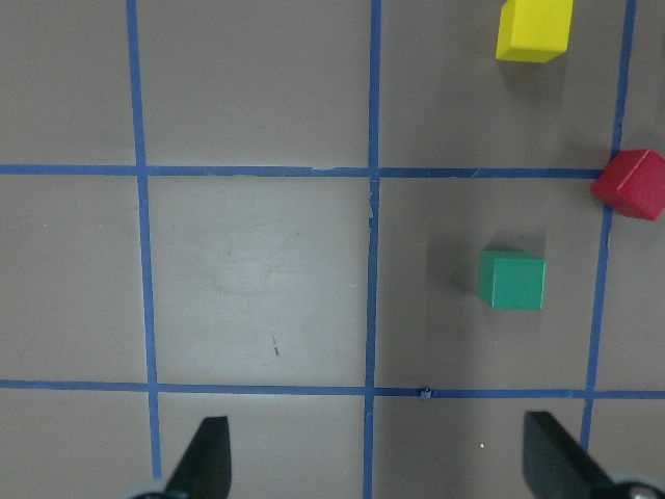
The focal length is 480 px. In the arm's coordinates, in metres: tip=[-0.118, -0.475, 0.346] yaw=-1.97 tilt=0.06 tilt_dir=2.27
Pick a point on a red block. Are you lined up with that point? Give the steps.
Red block: pixel (631, 184)
Where the gripper would land: (356, 252)
Error right in the picture ≈ 0.252 m
Error up in the picture ≈ 0.069 m
Picture right, in the arm's axes = (cos(yaw), sin(yaw)) = (cos(-1.97), sin(-1.97)) = (-0.389, -0.921)
Picture up, in the arm's axes = (-sin(yaw), cos(yaw)) = (0.921, -0.389)
Move = error right · picture right + error up · picture up = 0.252 · (-0.389, -0.921) + 0.069 · (0.921, -0.389) = (-0.034, -0.259) m
New position = tip + move = (-0.118, -0.475) + (-0.034, -0.259) = (-0.152, -0.734) m
Distance to move = √((-0.034)² + (-0.259)²) = 0.261 m
Lined up (within 0.02 m)? 0.261 ≥ 0.02, so no
